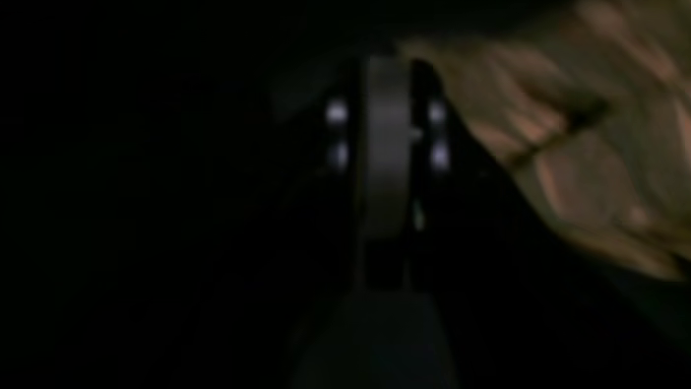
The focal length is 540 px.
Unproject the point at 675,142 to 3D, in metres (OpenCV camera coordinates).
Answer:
(0.194, -0.030, 0.300)

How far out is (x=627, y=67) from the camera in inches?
12.05

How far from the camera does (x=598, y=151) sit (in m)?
0.302

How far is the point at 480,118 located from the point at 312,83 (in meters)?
0.109

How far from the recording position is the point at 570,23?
321 millimetres

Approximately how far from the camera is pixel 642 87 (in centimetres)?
30.3

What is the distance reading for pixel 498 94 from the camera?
312 mm

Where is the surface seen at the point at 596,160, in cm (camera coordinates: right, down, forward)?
(14.7, -2.0, 30.3)

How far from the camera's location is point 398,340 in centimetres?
30.7

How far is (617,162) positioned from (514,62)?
8.4 cm

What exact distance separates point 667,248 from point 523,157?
0.336 ft

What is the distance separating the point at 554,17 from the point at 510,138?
0.296ft

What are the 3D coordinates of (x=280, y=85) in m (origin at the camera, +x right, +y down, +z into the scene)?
(-0.042, -0.071, 0.345)

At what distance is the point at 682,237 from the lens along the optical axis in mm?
309

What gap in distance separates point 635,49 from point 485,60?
9.1 centimetres

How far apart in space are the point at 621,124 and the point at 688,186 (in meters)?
0.053

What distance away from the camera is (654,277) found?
312mm

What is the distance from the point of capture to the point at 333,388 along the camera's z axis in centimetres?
30.6
